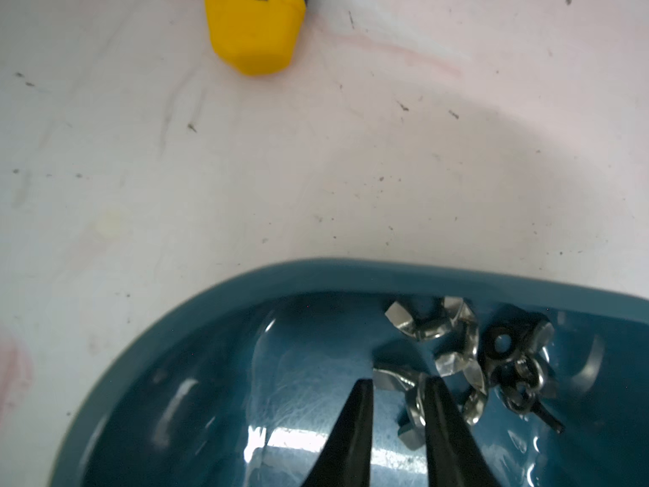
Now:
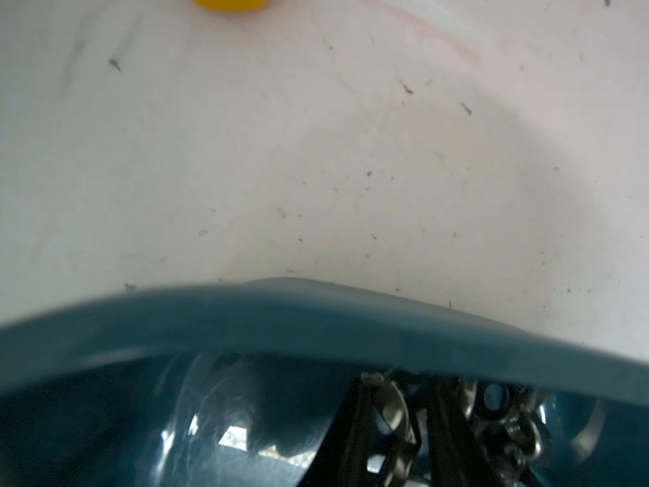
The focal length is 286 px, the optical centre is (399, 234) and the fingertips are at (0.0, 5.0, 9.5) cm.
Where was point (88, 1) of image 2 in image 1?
[170, 87]
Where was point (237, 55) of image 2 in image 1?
[273, 105]
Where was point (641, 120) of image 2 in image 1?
[612, 97]
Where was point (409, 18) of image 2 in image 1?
[399, 51]
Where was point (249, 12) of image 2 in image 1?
[279, 71]
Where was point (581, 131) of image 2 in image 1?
[557, 116]
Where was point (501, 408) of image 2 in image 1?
[508, 350]
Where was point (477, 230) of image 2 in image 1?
[474, 212]
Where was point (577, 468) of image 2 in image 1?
[582, 398]
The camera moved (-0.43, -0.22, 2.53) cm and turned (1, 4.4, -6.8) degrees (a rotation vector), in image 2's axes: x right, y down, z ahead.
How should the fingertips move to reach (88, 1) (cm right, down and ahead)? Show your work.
Match in image 1: (170, 87)
Lens distortion: small
Corrected for the turn = (170, 87) rotated by (-1, -4.4, 6.8) degrees = (155, 55)
Shift in x = 155 - 88 = 67 px
Pixels from centre = 155 - 399 = -244 px
Depth = (focal length · move right - pixels from centre · move ahead) / shift = (286 · (-0.43) - (-244) · 2.53) / 67 = (-122.98 - (-617.32)) / 67 = 494.34 / 67 = 7.4 cm
Right of the camera ≈ -8.1 cm
Down from the camera ≈ -5.7 cm
From the fingertips = (right, down, depth) - fingertips = (-8.1, -5.7, 7.4) - (0.0, 5.0, 9.5) = (-8.1, -10.7, -2.1) cm
Between the fingers? no
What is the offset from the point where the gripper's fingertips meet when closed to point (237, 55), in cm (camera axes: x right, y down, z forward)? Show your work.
Match in image 1: (273, 105)
Lens distortion: small
Corrected for the turn = (273, 105) rotated by (-1, -4.4, 6.8) degrees = (264, 91)
Shift in y = 91 - 55 = 36 px
Pixels from centre = 91 - 234 = -143 px
Depth = (focal length · move down - pixels from centre · move ahead) / shift = (286 · (-0.22) - (-143) · 2.53) / 36 = (-62.92 - (-361.79)) / 36 = 298.87 / 36 = 8.3 cm
Right of the camera ≈ -4.7 cm
Down from the camera ≈ -4.9 cm
From the fingertips = (right, down, depth) - fingertips = (-4.7, -4.9, 8.3) - (0.0, 5.0, 9.5) = (-4.7, -9.9, -1.2) cm
Between the fingers? no
